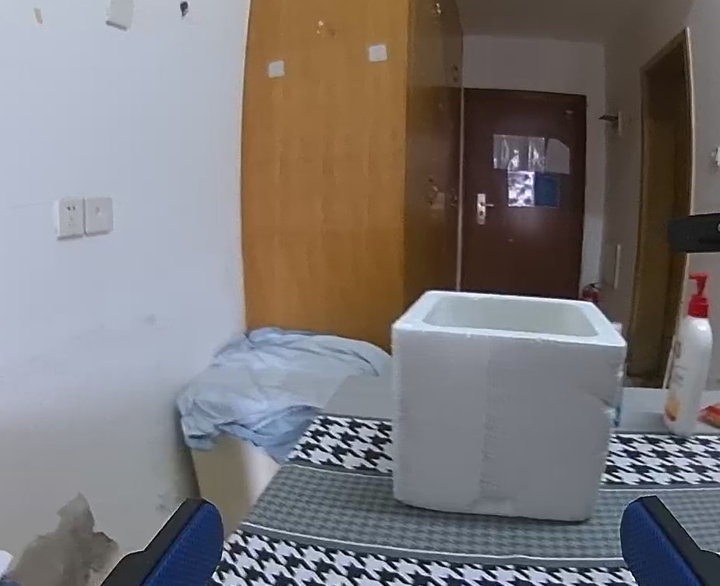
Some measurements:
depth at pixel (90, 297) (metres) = 1.01
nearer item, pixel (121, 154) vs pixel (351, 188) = pixel (121, 154)
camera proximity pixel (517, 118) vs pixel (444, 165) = pixel (444, 165)
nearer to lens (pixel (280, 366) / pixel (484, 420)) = pixel (484, 420)
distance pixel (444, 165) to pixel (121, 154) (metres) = 2.02
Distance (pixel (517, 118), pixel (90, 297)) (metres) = 3.62
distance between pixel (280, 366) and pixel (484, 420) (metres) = 1.18
